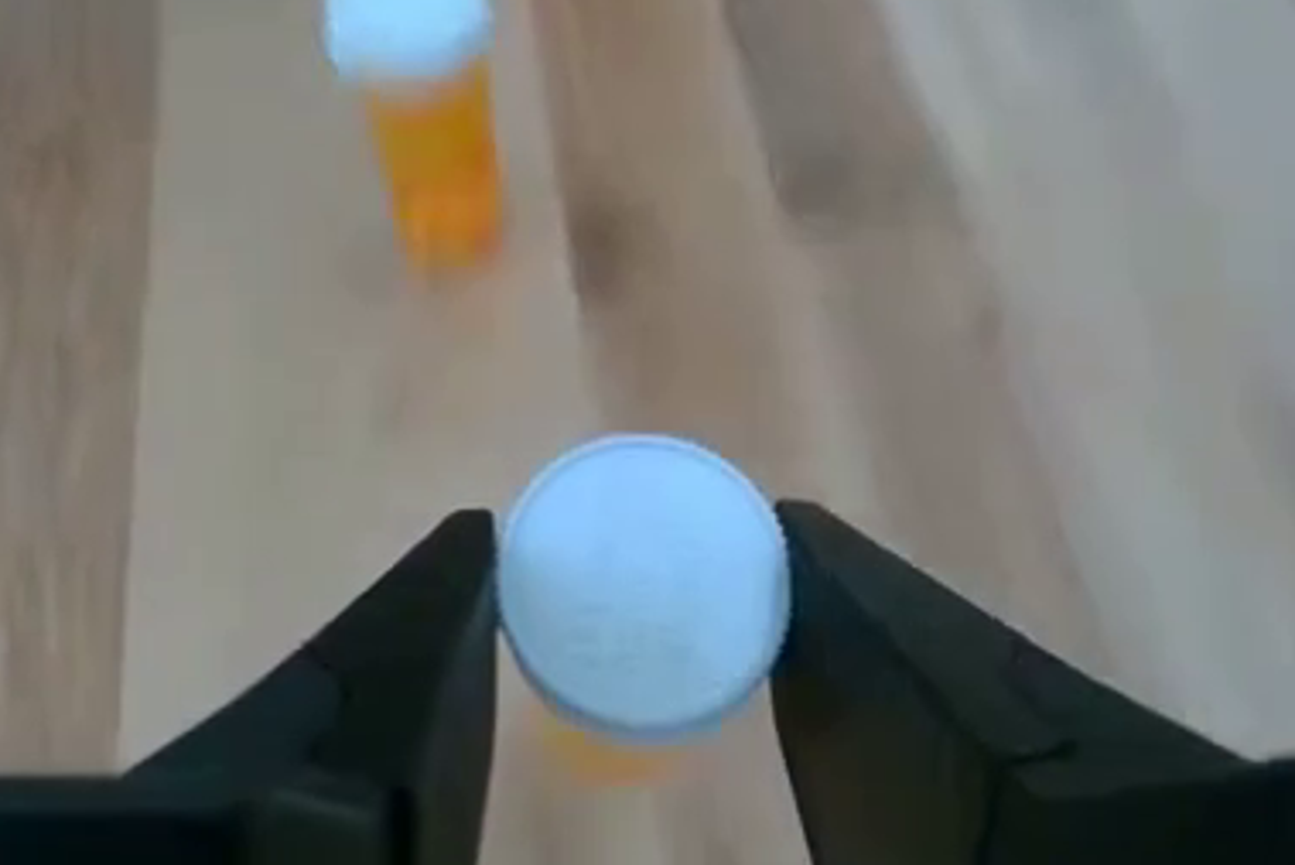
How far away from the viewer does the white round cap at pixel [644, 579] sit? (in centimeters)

Around 9 cm

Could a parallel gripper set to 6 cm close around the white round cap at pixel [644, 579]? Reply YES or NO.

YES

